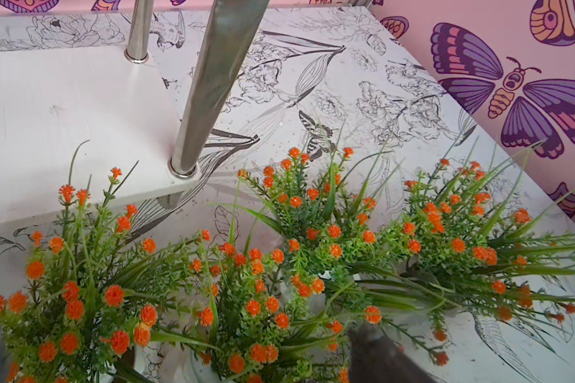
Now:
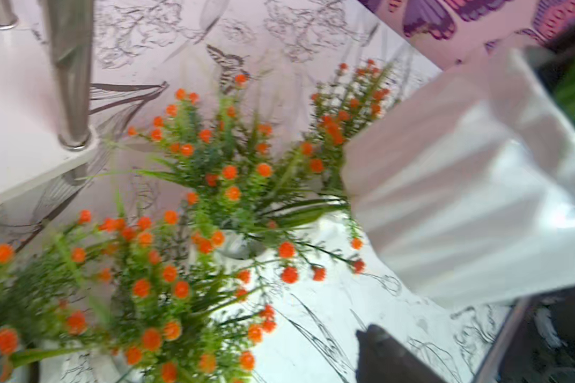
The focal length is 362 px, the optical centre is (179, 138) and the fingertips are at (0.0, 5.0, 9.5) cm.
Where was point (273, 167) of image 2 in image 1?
[374, 237]
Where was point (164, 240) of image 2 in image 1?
[269, 274]
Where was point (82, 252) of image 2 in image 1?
[200, 264]
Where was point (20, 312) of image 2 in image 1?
[156, 296]
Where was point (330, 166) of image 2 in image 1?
[424, 252]
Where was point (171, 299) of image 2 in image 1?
[271, 326]
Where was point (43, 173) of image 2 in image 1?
[153, 190]
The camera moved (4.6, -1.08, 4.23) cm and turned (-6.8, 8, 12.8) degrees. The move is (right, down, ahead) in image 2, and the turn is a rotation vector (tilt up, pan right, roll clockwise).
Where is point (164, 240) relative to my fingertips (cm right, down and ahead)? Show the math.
In image 1: (269, 274)
Lens distortion: small
Corrected for the turn = (269, 274) rotated by (6.8, -8, -12.8) degrees = (236, 208)
Disparity in x = 236 - 164 = 72 px
Pixels from centre = 236 - 179 = 57 px
Depth = (focal length * move right - pixels from centre * move ahead) / disparity = (362 * 4.6 - 57 * 4.23) / 72 = (1665.2 - 241.11) / 72 = 1424.09 / 72 = 19.8 cm
Right of the camera: about -0.8 cm
Down from the camera: about 5.2 cm
Offset = (right, down, depth) - fingertips = (-0.8, 5.2, 19.8) - (0.0, 5.0, 9.5) = (-0.8, 0.2, 10.3) cm
Would closing now pinch that exact spot? no
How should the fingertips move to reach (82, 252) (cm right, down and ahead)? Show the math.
In image 1: (200, 264)
Lens distortion: small
Corrected for the turn = (200, 264) rotated by (6.8, -8, -12.8) degrees = (172, 216)
Disparity in x = 172 - 82 = 90 px
Pixels from centre = 172 - 179 = -7 px
Depth = (focal length * move right - pixels from centre * move ahead) / disparity = (362 * 4.6 - (-7) * 4.23) / 90 = (1665.2 - (-29.61)) / 90 = 1694.81 / 90 = 18.8 cm
Right of the camera: about -5.1 cm
Down from the camera: about 5.6 cm
Offset = (right, down, depth) - fingertips = (-5.1, 5.6, 18.8) - (0.0, 5.0, 9.5) = (-5.1, 0.6, 9.3) cm
Would closing now pinch that exact spot? no
